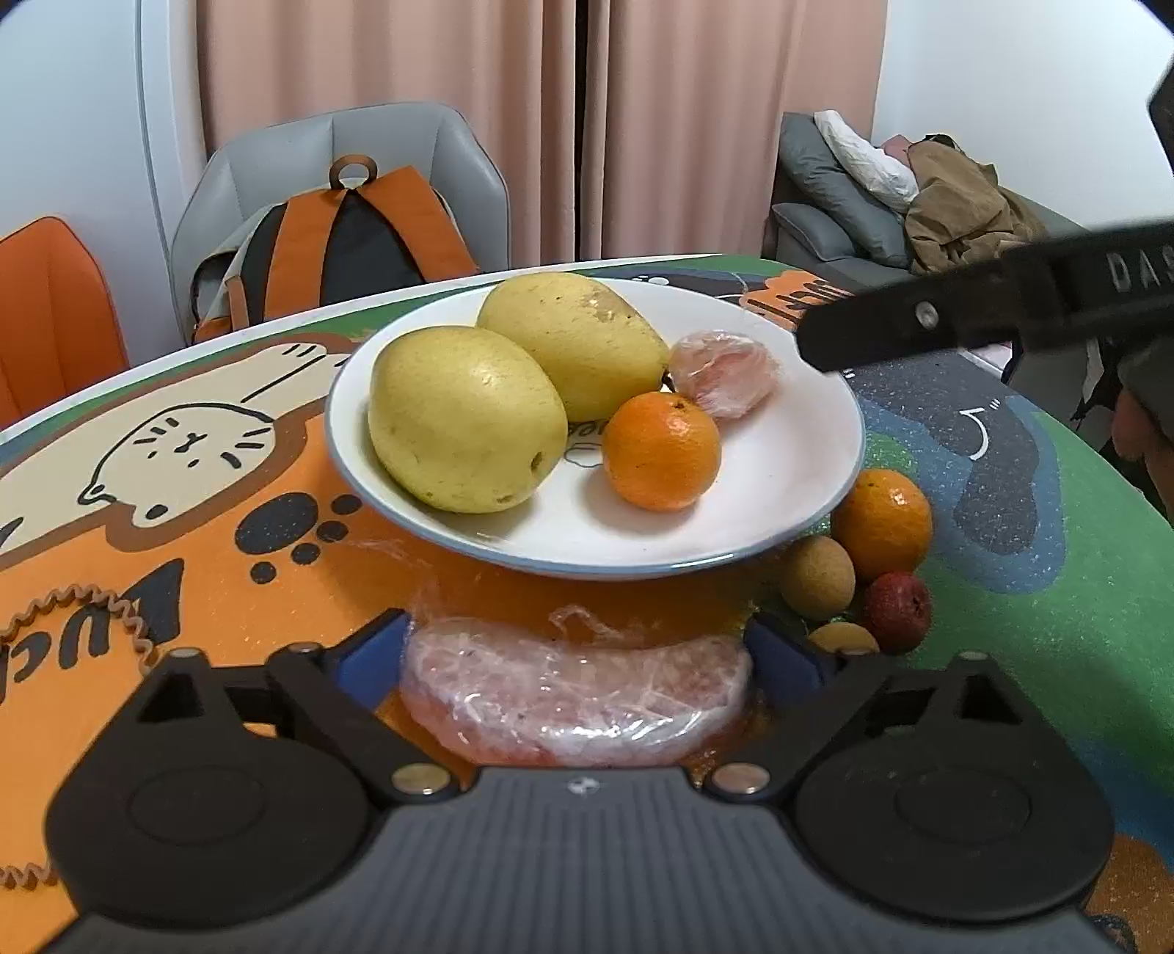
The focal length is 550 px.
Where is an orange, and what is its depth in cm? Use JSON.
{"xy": [662, 445], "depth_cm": 17.3}
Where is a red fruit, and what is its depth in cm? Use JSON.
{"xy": [899, 607], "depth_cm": 14.0}
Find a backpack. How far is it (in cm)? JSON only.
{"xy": [340, 243], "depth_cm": 54.6}
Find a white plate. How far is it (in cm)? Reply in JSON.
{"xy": [792, 455], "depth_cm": 20.0}
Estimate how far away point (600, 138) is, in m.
1.317
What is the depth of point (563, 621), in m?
0.161
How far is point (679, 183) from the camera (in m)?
1.544
